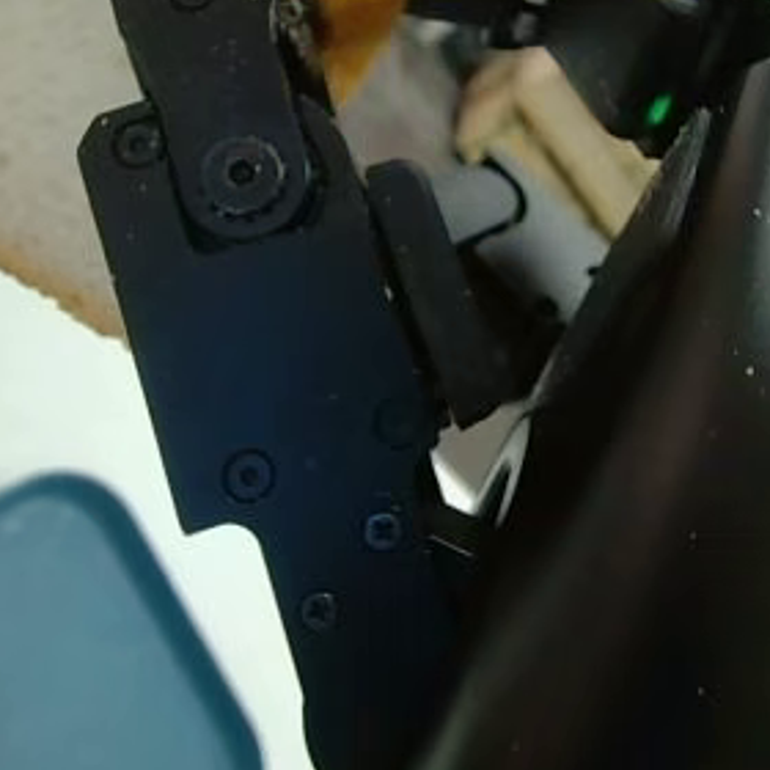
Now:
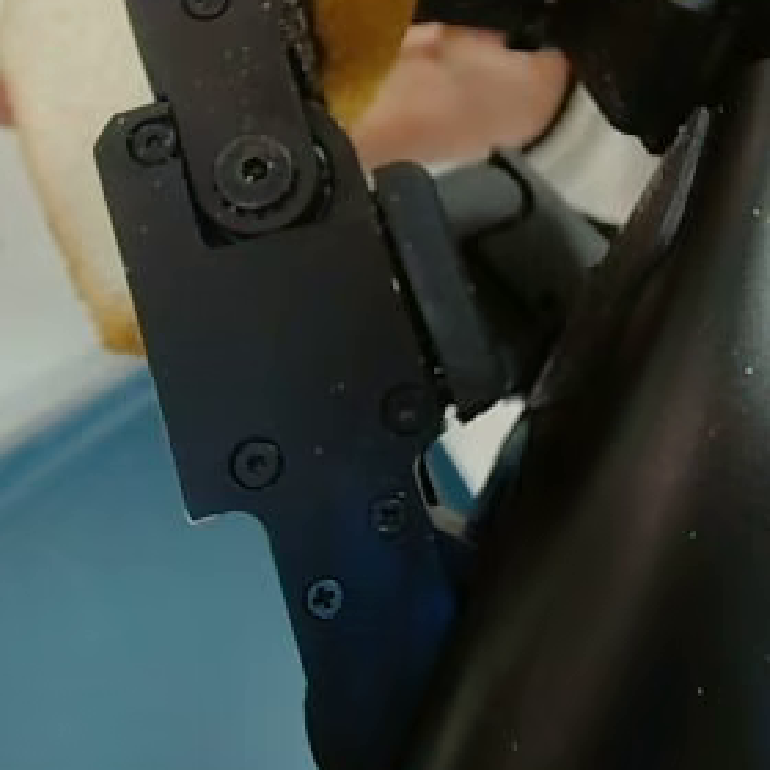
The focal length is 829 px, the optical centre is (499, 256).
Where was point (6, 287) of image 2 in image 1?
out of view
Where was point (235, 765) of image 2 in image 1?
out of view
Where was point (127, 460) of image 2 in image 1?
out of view
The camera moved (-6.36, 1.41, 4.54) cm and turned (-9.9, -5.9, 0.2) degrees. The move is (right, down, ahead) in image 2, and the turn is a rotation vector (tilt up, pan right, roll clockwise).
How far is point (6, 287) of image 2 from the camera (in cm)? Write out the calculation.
Same point in image 1: out of view, so can't triangulate
Estimated depth ≈ 22.9 cm
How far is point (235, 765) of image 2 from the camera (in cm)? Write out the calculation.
Same point in image 1: out of view, so can't triangulate
Estimated depth ≈ 22.6 cm
